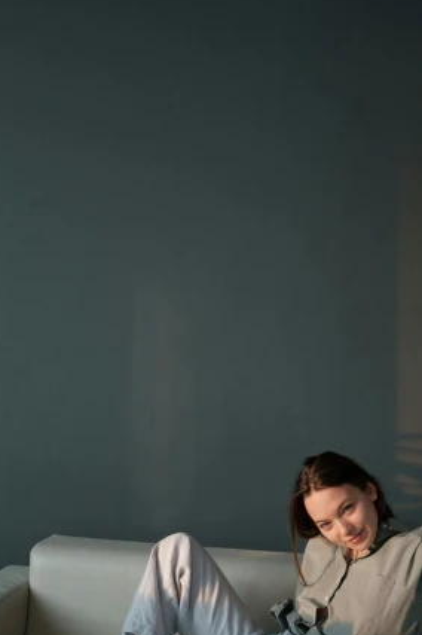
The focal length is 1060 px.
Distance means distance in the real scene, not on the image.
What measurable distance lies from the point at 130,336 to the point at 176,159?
0.60m

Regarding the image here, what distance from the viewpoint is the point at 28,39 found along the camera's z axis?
3498 mm

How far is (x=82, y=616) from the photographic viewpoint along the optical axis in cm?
268

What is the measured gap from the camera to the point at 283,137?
3.62 meters

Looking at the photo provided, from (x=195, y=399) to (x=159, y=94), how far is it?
1011 mm

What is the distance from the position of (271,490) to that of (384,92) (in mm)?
1410

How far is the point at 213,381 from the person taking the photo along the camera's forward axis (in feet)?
11.8

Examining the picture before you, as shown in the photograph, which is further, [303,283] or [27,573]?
[303,283]

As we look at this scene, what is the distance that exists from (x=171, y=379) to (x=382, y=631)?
1471 millimetres

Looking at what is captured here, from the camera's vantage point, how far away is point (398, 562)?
229cm

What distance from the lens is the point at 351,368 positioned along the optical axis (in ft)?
12.0

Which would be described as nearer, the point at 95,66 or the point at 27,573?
the point at 27,573

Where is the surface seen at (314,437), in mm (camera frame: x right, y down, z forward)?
(355, 414, 3628)

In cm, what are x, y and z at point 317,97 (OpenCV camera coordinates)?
(36, -74, 364)

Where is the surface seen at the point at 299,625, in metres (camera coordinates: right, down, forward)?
(0.21, 0.72, 2.44)

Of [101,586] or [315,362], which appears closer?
[101,586]

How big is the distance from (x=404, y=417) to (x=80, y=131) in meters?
1.46

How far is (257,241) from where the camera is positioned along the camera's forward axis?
3.60m

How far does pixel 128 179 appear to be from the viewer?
3.54 meters

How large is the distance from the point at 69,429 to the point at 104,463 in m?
0.16

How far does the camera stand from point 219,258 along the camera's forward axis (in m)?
3.58
